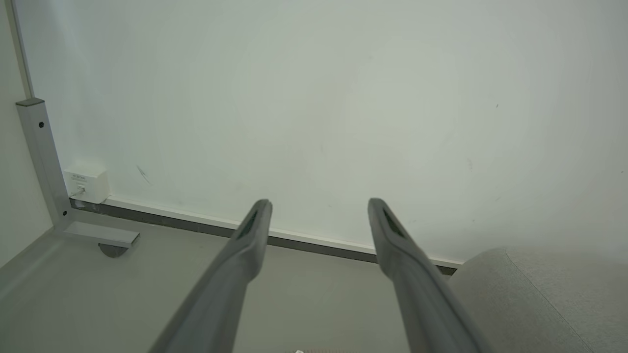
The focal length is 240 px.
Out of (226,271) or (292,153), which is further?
(292,153)

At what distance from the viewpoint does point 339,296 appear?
0.695 m

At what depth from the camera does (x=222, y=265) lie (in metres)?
0.075

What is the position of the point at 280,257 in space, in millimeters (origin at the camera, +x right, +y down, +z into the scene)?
(-108, 227, 763)

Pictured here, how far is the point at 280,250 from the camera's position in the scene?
0.787m

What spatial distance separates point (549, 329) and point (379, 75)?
1.930ft

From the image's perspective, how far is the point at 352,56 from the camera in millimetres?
530

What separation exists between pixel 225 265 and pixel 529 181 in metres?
0.922

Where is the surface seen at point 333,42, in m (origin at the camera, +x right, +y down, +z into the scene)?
(0.041, -0.316, 0.515)

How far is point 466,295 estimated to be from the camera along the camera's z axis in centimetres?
54.2

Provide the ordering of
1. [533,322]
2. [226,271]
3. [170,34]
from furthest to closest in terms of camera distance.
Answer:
[170,34]
[533,322]
[226,271]

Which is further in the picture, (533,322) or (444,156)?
(444,156)

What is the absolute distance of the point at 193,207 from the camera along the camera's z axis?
2.343ft

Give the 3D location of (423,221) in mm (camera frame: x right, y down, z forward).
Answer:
(351, 111, 764)

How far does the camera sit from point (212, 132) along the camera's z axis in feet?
1.983

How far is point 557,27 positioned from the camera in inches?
19.67

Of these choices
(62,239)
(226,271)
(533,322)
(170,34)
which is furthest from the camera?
(62,239)

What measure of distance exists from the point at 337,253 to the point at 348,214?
0.160 metres

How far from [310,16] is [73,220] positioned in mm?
746

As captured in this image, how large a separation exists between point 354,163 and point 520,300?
0.457 metres

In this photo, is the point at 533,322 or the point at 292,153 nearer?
the point at 533,322

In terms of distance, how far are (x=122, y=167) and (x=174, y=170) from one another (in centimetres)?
14.6

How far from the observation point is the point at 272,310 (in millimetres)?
606
